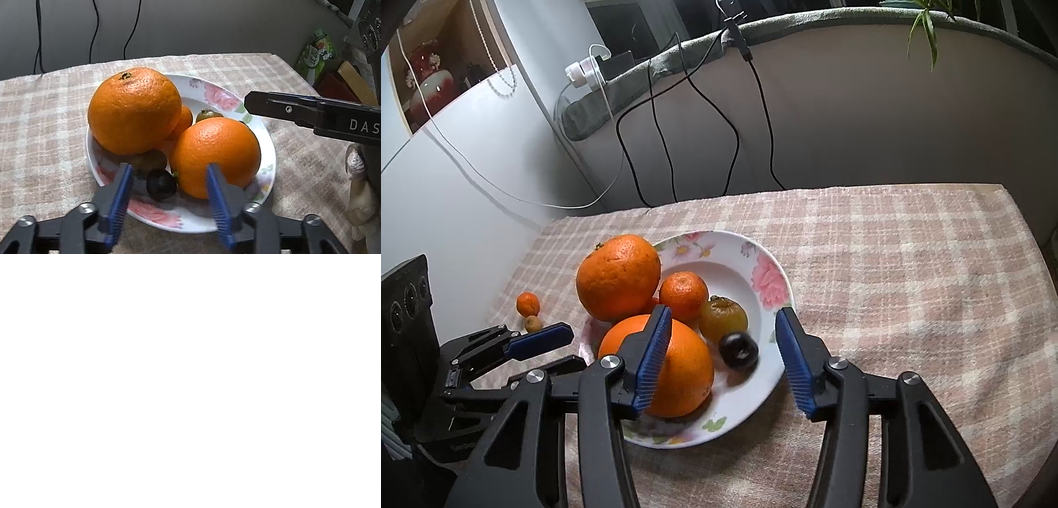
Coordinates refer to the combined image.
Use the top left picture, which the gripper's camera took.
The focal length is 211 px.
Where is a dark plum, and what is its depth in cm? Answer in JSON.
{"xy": [162, 184], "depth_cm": 14.9}
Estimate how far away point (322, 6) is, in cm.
56.5
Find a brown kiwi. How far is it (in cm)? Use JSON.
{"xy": [148, 160], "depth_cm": 16.8}
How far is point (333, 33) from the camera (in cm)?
71.0
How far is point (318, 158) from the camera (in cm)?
23.0
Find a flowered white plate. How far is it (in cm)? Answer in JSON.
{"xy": [268, 160], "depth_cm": 18.5}
